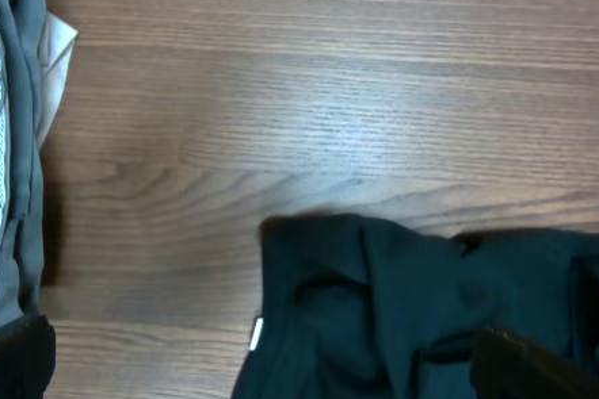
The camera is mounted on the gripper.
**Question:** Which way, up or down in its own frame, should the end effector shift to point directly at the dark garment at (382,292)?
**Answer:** down

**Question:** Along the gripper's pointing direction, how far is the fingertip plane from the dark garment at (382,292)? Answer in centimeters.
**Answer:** 15.6

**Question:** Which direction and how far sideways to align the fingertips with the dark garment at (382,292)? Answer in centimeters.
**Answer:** 7.7 to the right

